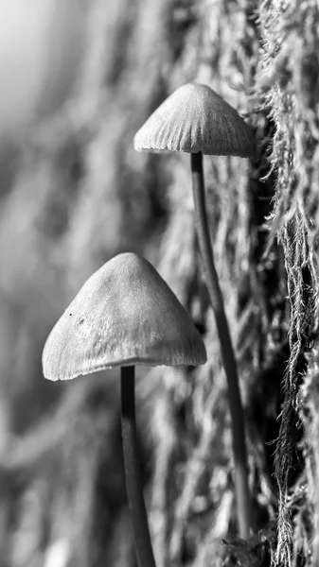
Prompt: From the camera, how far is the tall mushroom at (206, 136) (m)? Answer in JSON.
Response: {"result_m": 0.102}

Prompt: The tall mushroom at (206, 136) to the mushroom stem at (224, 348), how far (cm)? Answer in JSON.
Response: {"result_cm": 2.5}

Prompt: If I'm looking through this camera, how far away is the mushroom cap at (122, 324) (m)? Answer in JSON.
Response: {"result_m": 0.096}

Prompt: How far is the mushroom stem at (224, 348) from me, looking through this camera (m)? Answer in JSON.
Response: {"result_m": 0.111}

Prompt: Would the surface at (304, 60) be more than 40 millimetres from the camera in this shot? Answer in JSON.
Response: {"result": true}

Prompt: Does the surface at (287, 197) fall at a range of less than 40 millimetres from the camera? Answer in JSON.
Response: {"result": false}

